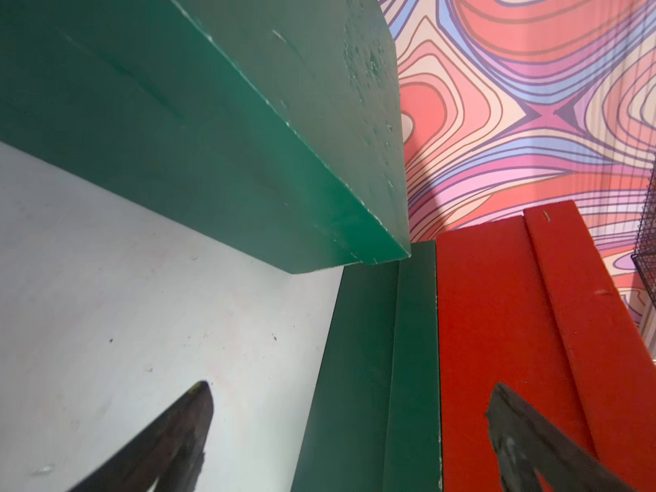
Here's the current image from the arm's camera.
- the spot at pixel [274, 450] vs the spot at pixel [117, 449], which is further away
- The spot at pixel [274, 450]
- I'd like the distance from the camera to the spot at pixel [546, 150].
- 39.2 cm
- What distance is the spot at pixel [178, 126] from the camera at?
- 11.1 cm
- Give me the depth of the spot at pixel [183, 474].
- 8.4 cm
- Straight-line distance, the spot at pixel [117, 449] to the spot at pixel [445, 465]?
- 18.6 cm
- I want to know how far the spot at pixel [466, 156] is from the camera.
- 42.6 cm
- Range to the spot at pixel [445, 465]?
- 17.6 cm
